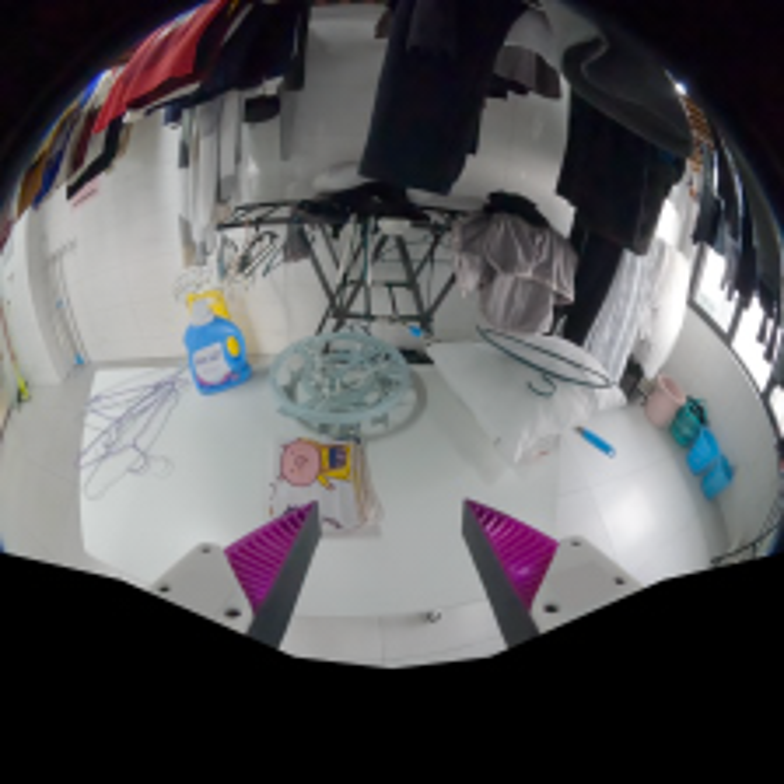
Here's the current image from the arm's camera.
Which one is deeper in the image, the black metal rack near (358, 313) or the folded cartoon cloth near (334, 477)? That would be the black metal rack.
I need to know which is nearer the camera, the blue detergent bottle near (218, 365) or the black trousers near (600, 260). The blue detergent bottle is closer.
